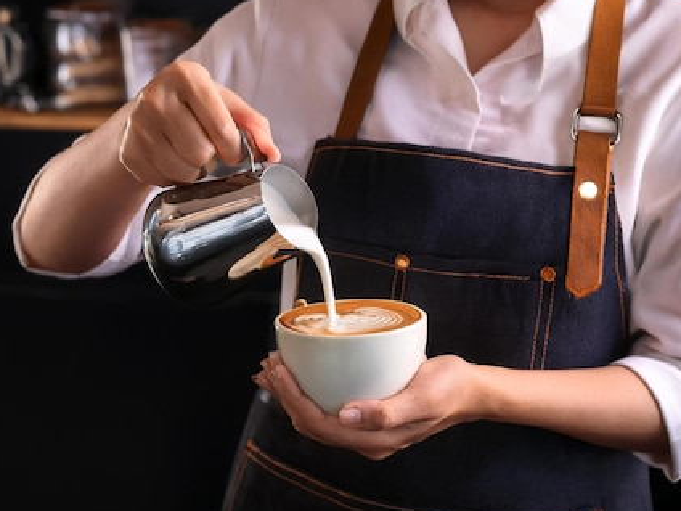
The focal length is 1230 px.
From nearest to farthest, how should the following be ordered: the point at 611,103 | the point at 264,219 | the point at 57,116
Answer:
the point at 264,219
the point at 611,103
the point at 57,116

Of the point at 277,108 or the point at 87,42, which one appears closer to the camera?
the point at 277,108

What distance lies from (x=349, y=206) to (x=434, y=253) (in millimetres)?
119

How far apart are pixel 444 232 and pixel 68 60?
1.74 m

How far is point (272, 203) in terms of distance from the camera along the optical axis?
1.16 metres

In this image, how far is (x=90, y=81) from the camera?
2889 mm

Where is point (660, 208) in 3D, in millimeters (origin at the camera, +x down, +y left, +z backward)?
(-51, -343, -1335)

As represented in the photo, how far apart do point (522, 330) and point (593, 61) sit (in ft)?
0.99

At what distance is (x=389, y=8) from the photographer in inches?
57.3

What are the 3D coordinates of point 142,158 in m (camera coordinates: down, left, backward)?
(-0.10, 0.20, -1.21)

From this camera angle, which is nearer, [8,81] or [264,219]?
[264,219]

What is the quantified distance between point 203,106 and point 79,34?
6.09 feet

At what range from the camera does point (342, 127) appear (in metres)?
1.44

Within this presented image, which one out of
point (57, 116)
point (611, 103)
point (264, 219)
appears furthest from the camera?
point (57, 116)

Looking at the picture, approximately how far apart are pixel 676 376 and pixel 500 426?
0.20 metres

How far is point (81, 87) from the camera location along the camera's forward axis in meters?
2.88

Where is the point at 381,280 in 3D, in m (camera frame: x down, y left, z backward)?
(0.03, -0.05, -1.38)

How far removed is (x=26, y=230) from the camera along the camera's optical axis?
1454 millimetres

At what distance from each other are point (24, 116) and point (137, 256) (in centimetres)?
135

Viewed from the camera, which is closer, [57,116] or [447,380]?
[447,380]

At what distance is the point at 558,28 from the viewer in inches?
53.7

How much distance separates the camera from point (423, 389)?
44.9 inches

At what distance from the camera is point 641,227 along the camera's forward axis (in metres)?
1.37
